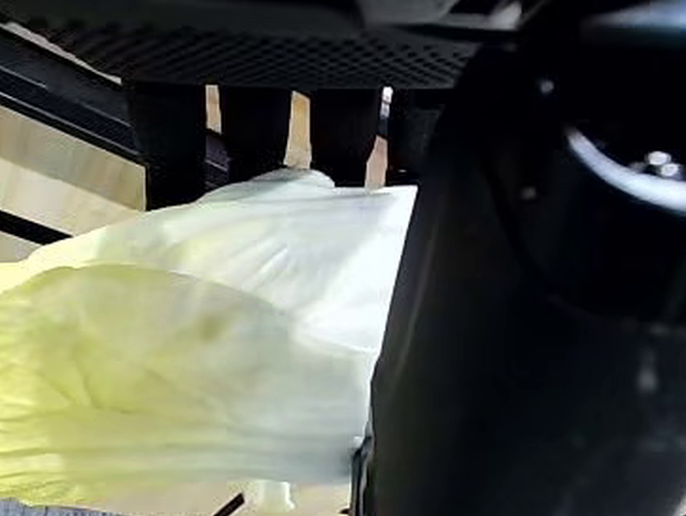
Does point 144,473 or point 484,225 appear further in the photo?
point 144,473

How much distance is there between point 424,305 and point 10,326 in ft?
0.343

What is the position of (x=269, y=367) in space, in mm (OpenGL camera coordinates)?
(-15, -22, -117)

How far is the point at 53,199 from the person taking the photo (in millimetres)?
318

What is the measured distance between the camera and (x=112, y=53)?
7.7cm

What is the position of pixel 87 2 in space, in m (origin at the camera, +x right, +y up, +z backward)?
(-0.027, 0.027, -0.058)

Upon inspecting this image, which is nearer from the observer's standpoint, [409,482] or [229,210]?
[409,482]

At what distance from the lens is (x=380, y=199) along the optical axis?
12.9cm

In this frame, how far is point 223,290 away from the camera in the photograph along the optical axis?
120 mm

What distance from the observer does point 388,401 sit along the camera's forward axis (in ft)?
0.234

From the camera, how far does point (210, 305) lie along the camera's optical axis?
0.119 m

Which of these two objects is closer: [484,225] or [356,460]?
[484,225]

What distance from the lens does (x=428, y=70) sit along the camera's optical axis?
0.078m

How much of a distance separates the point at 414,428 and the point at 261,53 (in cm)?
5.2

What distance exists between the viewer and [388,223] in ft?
0.416

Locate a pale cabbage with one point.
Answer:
[157, 361]

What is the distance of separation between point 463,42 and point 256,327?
73 millimetres

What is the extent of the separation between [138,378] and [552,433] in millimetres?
90
